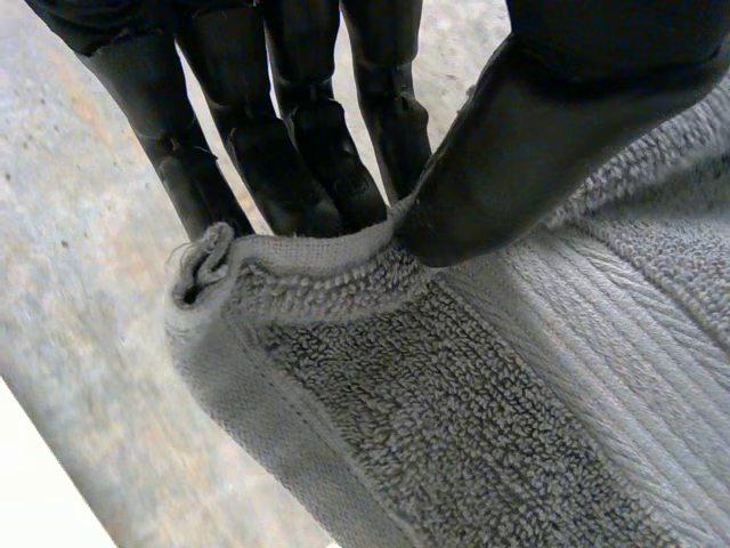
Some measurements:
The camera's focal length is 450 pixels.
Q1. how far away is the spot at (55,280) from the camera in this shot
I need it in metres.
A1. Approximately 0.50 m.

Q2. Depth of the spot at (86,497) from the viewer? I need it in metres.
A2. Approximately 0.49 m.

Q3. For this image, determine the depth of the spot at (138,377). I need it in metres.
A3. Approximately 0.51 m.

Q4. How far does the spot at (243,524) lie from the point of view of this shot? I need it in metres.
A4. Approximately 0.53 m.

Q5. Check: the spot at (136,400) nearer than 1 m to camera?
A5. Yes.

